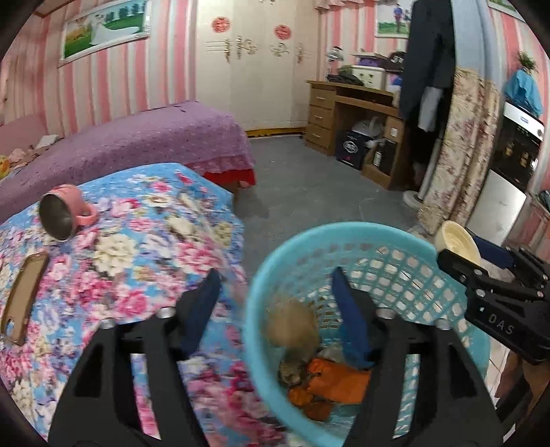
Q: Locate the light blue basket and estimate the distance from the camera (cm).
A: 309,234, 22 cm
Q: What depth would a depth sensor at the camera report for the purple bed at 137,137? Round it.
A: About 75 cm from the camera.
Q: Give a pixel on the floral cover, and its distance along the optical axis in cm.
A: 137,240, 20 cm
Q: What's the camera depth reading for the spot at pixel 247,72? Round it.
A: It's about 195 cm away.
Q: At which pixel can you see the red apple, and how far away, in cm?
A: I don't see the red apple anywhere in the frame.
